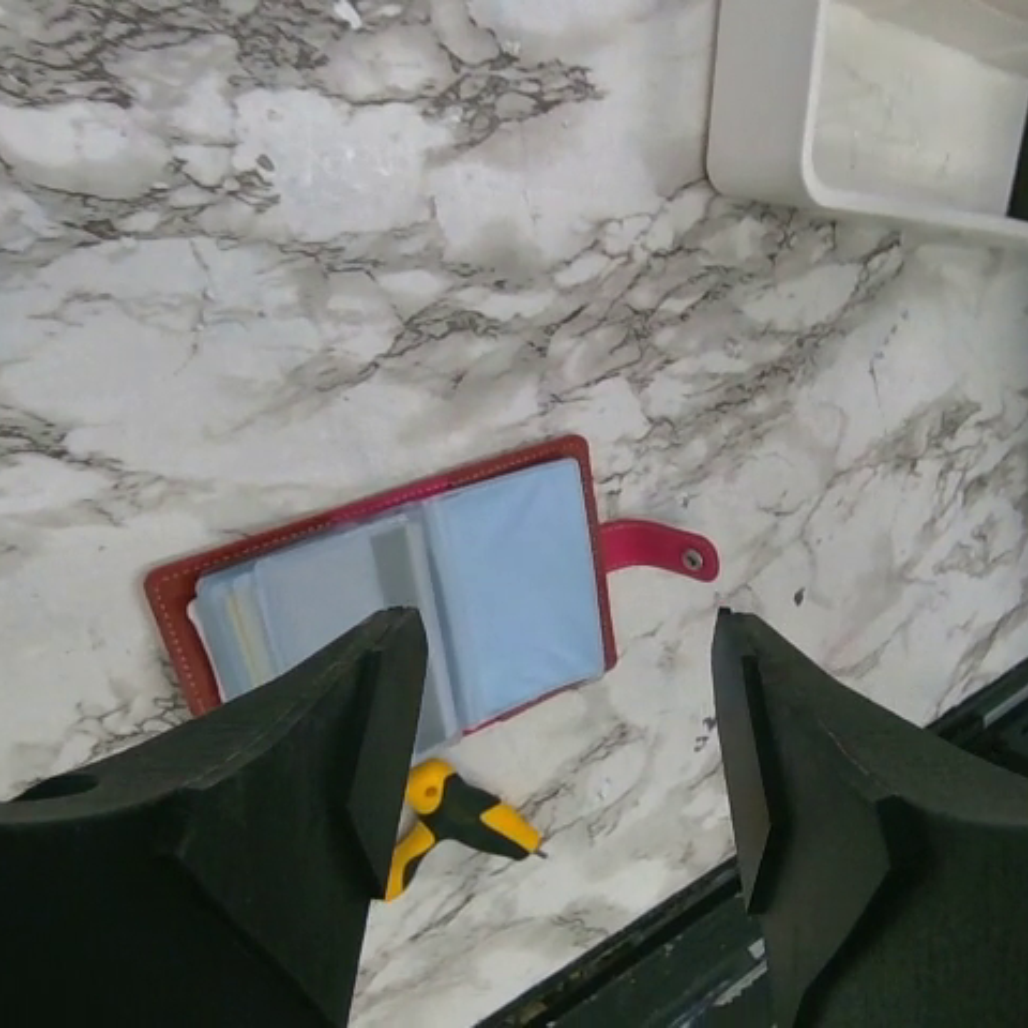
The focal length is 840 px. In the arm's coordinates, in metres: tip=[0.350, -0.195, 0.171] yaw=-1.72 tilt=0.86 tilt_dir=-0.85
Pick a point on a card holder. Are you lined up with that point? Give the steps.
Card holder: pixel (495, 545)
Spot straight below the gripper: (298, 487)
Gap right in the image ≈ 0.066 m
Gap up in the image ≈ -0.029 m
Image right, in the arm's axes = (cos(yaw), sin(yaw)) = (cos(-1.72), sin(-1.72)) = (-0.149, -0.989)
Image up, in the arm's axes = (-sin(yaw), cos(yaw)) = (0.989, -0.149)
Move = gap right · image right + gap up · image up = 0.066 · (-0.149, -0.989) + (-0.029) · (0.989, -0.149) = (-0.039, -0.061) m
New position = tip + move = (0.350, -0.195) + (-0.039, -0.061) = (0.311, -0.256) m
Distance to move = √((-0.039)² + (-0.061)²) = 0.072 m
Lined up (within 0.02 m)? 0.072 ≥ 0.02, so no
